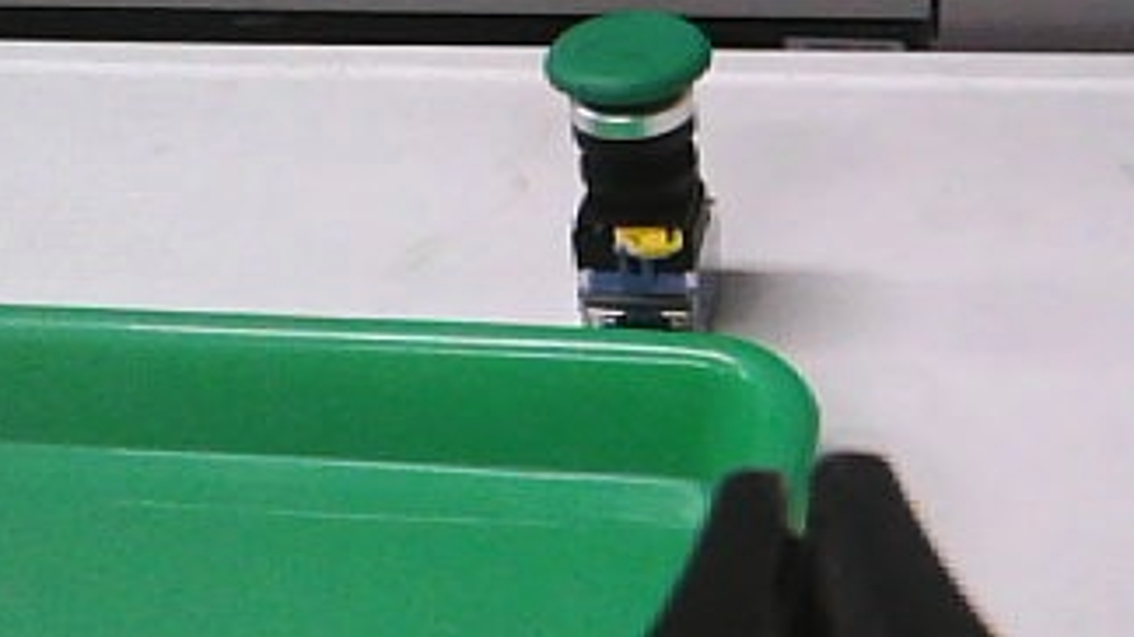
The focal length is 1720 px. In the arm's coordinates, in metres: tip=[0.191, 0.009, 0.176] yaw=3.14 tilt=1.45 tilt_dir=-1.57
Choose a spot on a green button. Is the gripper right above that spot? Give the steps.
Green button: pixel (624, 61)
Where the gripper would land: below the picture
Error right in the picture ≈ -0.044 m
Error up in the picture ≈ 0.265 m
Picture right, in the arm's axes = (cos(yaw), sin(yaw)) = (cos(3.14), sin(3.14)) = (-1.000, 0.002)
Picture up, in the arm's axes = (-sin(yaw), cos(yaw)) = (-0.002, -1.000)
Move = error right × picture right + error up × picture up = -0.044 × (-1.000, 0.002) + 0.265 × (-0.002, -1.000) = (0.043, -0.265) m
Target = tip + move = (0.191, 0.009) + (0.043, -0.265) = (0.234, -0.256) m
Length of the move = √(0.043² + (-0.265)²) = 0.268 m
Lined up (within 0.02 m)? 0.268 ≥ 0.02, so no
